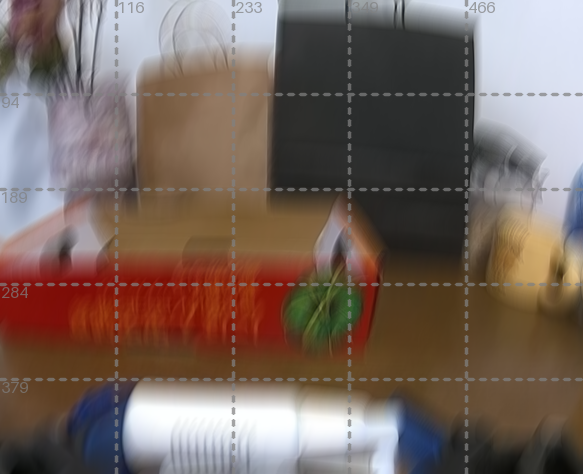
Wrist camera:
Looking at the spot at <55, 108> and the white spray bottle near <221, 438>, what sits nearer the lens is the white spray bottle near <221, 438>.
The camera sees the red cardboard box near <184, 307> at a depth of 27.8 centimeters.
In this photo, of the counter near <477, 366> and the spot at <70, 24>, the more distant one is the spot at <70, 24>.
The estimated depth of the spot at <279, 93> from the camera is 47.2 centimeters.
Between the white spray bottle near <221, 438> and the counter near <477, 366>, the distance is 24.6 centimeters.
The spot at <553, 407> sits 22.6 centimeters from the camera.
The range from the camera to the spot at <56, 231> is 39.0 centimeters.
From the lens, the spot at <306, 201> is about 48.6 centimeters away.
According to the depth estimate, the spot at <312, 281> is 27.3 centimeters from the camera.
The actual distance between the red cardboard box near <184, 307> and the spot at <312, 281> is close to 9.5 centimeters.
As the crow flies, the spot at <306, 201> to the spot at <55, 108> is 38.0 centimeters.
